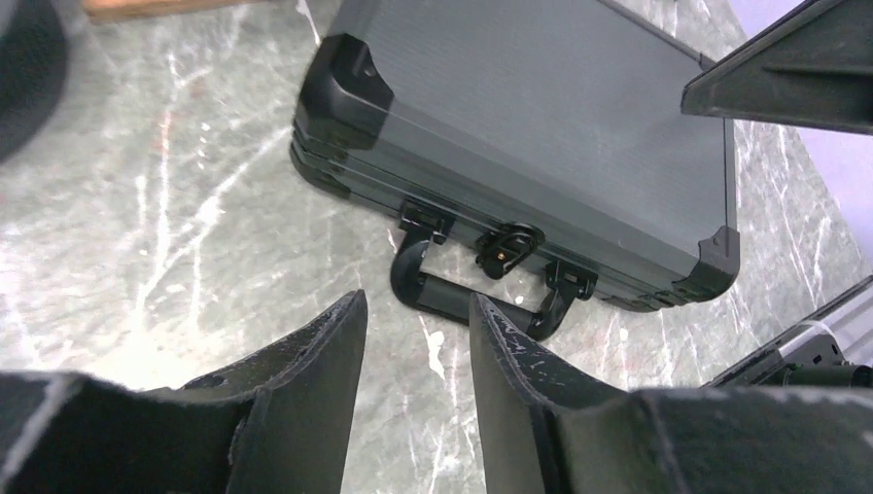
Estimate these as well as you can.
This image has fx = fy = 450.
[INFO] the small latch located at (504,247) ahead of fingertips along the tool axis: 4.4 inches.
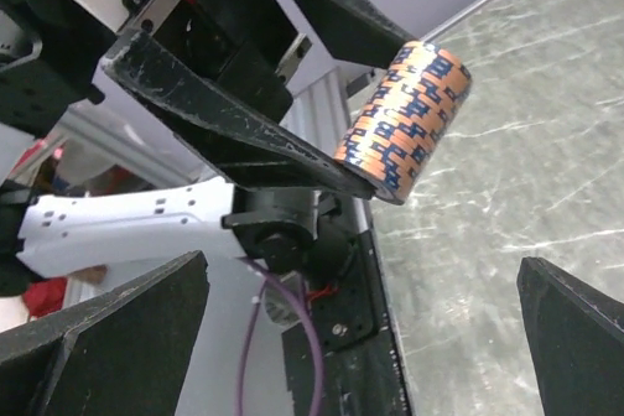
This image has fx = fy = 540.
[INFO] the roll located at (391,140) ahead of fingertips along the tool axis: 3.5 inches.
